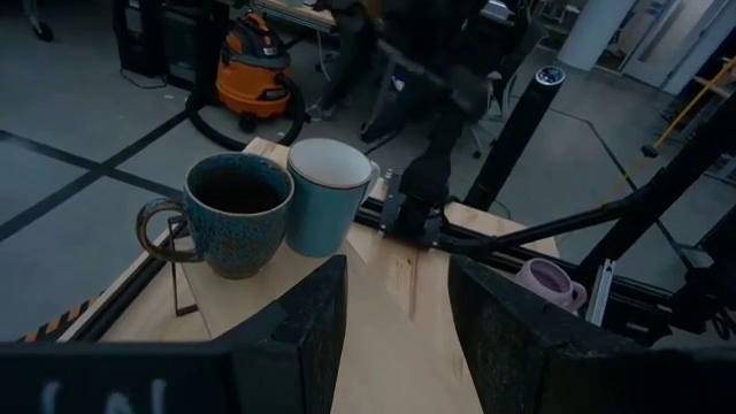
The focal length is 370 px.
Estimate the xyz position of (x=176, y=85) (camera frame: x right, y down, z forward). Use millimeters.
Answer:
(-1401, -904, 2671)

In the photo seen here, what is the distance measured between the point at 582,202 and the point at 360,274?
3.02 metres

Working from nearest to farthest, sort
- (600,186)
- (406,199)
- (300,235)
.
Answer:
(300,235) < (406,199) < (600,186)

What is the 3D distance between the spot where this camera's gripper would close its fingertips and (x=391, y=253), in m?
0.61

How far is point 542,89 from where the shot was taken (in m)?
1.68

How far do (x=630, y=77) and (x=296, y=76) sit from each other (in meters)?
5.11

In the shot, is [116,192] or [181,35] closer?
[116,192]

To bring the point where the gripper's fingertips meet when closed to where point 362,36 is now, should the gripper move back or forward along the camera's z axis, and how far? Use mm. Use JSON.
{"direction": "forward", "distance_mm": 234}

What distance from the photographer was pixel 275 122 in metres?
2.62

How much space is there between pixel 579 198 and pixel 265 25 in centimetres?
268.5

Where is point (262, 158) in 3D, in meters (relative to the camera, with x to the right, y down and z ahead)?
(-0.113, -0.055, 0.391)

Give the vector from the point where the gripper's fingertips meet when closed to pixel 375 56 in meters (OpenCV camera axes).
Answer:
(-0.005, -0.167, 0.247)

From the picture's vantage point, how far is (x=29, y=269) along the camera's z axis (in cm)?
136.7

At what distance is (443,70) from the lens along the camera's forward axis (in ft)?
1.06

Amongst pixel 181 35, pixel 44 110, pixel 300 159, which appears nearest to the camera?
pixel 300 159

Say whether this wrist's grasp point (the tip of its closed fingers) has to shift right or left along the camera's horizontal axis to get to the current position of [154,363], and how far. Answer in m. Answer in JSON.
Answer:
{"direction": "left", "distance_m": 0.030}

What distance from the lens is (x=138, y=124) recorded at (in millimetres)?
2209

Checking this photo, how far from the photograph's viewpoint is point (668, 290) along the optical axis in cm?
83.3

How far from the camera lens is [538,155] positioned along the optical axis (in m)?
3.44

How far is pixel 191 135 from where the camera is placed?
89.56 inches

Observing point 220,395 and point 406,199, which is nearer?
point 220,395

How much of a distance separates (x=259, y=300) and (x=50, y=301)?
54.38 inches

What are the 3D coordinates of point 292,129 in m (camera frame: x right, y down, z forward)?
(-0.524, -0.549, 2.510)

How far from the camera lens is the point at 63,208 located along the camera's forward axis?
1.61m

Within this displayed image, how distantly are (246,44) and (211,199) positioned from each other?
229.3 cm

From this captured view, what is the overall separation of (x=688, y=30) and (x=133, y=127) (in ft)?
21.42
